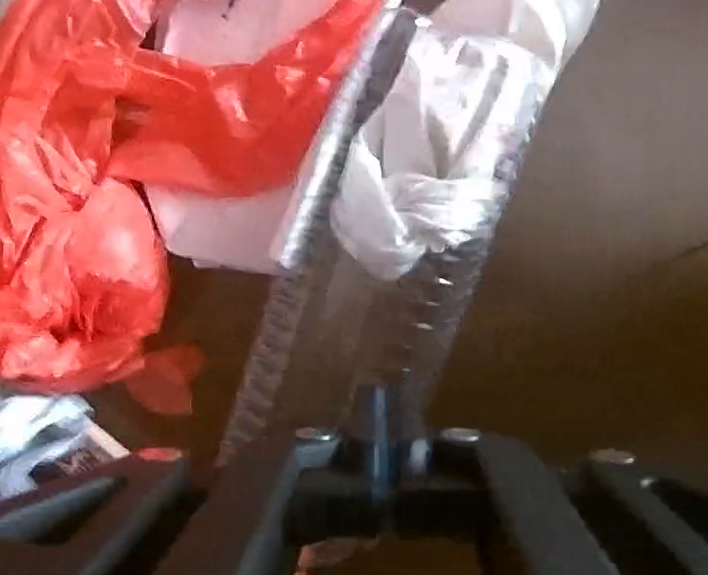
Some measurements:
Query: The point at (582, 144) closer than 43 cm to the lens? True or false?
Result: true
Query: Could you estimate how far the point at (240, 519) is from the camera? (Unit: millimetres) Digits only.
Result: 74
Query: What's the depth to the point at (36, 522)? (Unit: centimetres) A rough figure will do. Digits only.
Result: 7
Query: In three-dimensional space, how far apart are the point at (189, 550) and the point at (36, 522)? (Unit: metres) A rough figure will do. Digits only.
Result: 0.02
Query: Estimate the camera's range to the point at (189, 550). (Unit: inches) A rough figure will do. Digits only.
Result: 3
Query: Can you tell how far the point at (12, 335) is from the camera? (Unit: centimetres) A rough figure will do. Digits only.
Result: 20
